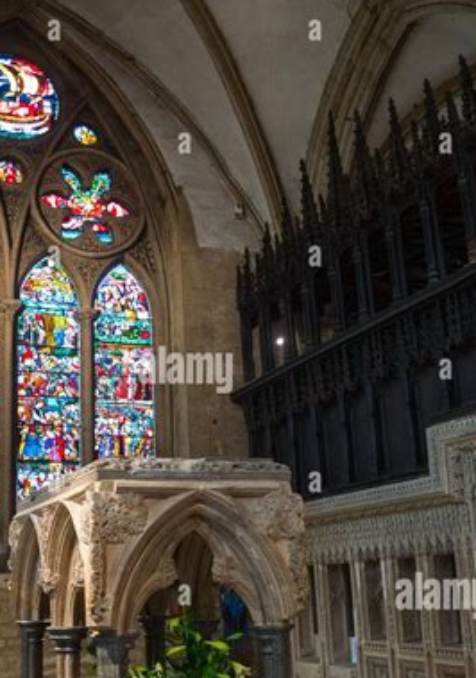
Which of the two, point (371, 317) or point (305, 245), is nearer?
point (371, 317)

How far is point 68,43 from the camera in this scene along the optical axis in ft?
42.7

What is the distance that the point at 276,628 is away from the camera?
16.2ft

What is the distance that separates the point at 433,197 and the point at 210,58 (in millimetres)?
4967

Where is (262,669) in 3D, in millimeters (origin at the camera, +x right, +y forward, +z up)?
(149, 5100, -2000)

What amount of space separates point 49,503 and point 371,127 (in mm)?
7944

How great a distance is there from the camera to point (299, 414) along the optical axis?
10.7 meters

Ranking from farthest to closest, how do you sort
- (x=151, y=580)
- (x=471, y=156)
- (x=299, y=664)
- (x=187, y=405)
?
(x=187, y=405) → (x=299, y=664) → (x=471, y=156) → (x=151, y=580)

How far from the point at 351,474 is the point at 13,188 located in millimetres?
6445

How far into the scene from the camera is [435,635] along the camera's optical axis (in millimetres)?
7873

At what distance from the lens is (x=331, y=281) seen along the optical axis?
10125mm

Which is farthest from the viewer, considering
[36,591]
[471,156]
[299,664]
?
[299,664]

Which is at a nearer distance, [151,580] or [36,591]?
[151,580]

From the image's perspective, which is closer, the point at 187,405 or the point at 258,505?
the point at 258,505

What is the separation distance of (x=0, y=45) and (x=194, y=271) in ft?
14.3

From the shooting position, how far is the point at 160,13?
1233cm

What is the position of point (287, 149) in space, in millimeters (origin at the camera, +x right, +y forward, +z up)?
(689, 12675, 2690)

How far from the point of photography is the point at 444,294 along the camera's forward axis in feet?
26.9

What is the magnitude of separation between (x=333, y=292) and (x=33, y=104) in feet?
19.0

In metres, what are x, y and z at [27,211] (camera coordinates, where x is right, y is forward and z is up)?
(-2.97, 12.23, 1.79)

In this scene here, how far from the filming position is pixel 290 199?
41.8 ft

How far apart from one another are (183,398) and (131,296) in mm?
1768

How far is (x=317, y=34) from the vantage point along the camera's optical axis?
11854mm
